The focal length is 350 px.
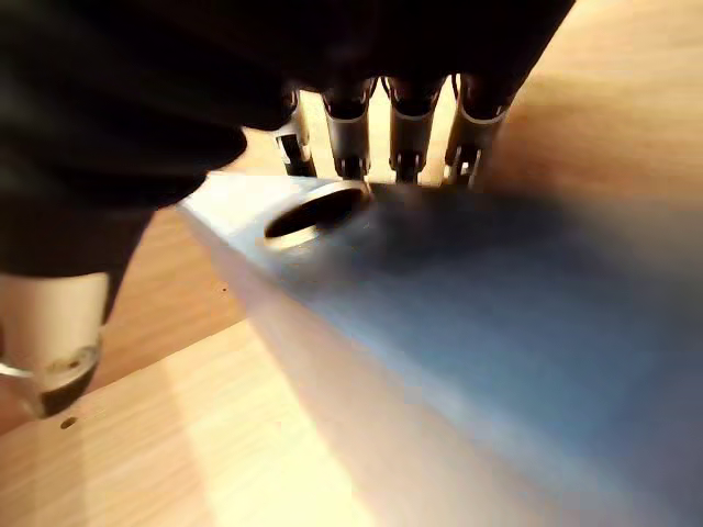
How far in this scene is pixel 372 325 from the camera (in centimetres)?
6.3

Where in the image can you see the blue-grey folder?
[494, 331]

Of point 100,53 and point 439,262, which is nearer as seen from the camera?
point 100,53

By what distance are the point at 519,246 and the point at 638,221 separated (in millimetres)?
22

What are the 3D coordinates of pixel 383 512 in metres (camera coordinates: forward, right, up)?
(0.121, 0.017, -0.080)

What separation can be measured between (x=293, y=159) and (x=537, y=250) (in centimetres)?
11.9

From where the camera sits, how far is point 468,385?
0.164 ft

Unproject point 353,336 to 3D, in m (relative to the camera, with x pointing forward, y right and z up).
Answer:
(0.063, 0.003, -0.010)

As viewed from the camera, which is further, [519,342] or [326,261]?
[326,261]

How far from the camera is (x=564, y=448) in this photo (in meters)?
0.041

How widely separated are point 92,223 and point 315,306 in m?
0.044

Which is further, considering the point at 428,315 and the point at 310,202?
the point at 310,202

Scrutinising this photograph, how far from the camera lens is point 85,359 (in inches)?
3.76

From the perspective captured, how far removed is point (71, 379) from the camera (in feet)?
0.320

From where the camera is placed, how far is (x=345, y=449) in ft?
0.366

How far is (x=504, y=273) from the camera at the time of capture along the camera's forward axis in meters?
0.063

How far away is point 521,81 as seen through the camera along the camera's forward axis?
8.6 cm

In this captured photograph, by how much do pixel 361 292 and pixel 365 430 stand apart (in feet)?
0.121
